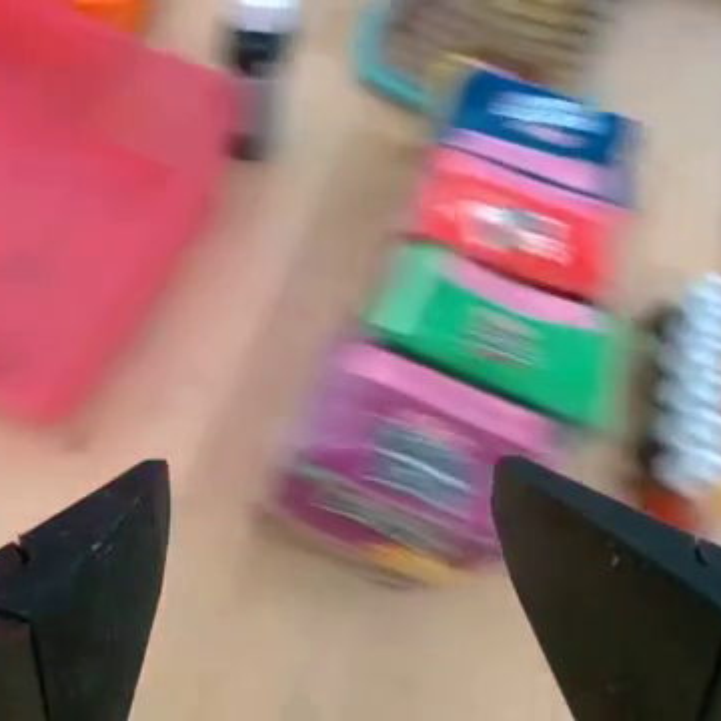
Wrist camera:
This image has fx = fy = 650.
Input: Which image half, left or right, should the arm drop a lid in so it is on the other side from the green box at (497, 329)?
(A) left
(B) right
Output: A
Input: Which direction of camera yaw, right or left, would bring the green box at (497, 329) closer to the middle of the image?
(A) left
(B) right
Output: B
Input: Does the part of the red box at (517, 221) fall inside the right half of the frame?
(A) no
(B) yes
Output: B
